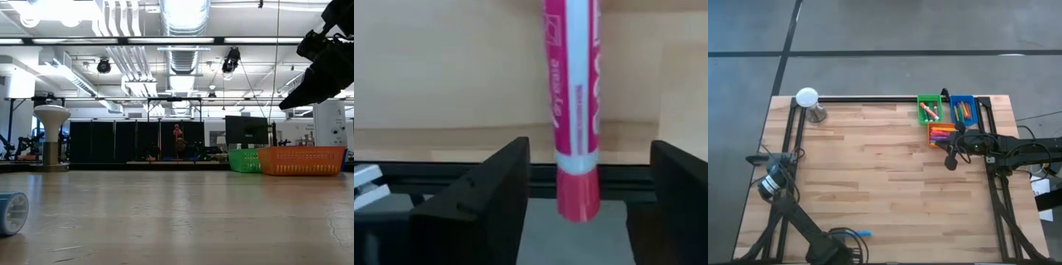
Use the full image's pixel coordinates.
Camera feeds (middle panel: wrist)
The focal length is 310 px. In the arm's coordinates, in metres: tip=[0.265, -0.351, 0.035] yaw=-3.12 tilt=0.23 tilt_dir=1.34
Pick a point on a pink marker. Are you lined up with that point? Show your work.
Pink marker: at (571, 67)
Where the gripper would land: (593, 152)
Offset right in the picture ≈ -0.008 m
Offset up in the picture ≈ 0.034 m
Picture right, in the arm's axes = (cos(yaw), sin(yaw)) = (cos(-3.12), sin(-3.12)) = (-1.000, -0.022)
Picture up, in the arm's axes = (-sin(yaw), cos(yaw)) = (0.022, -1.000)
Move = offset right × picture right + offset up × picture up = -0.008 × (-1.000, -0.022) + 0.034 × (0.022, -1.000) = (0.009, -0.034) m
New position = tip + move = (0.265, -0.351) + (0.009, -0.034) = (0.274, -0.385) m
Length of the move = √(0.009² + (-0.034)²) = 0.035 m
Lined up (within 0.02 m)? 0.035 ≥ 0.02, so no
